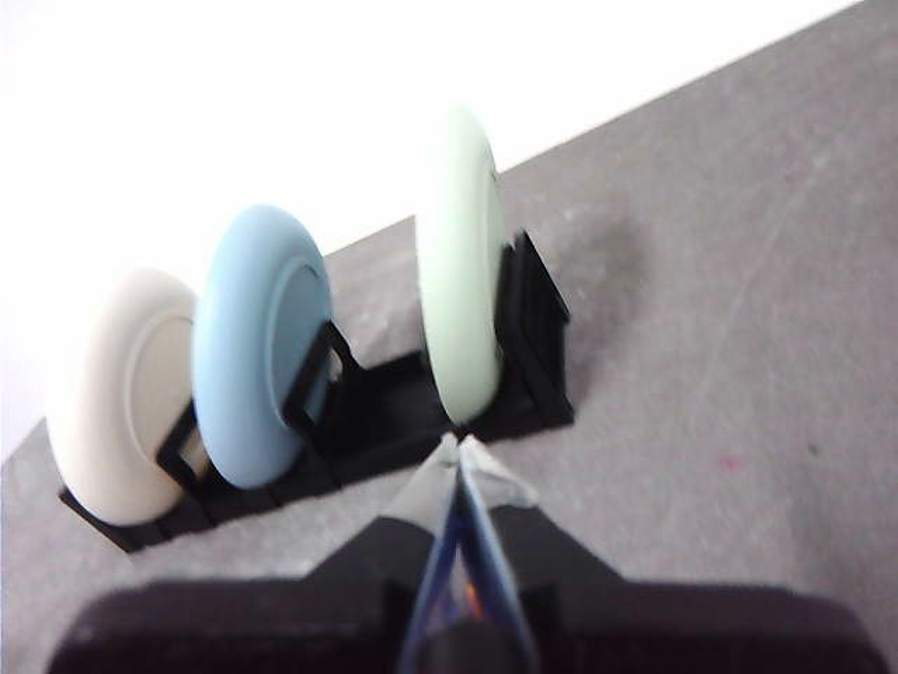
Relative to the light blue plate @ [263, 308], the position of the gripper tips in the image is lower.
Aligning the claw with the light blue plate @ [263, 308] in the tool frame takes 120 mm left and 53 mm down.
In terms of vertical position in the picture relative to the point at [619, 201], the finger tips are further down.
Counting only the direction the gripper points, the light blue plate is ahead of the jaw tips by 253 mm.
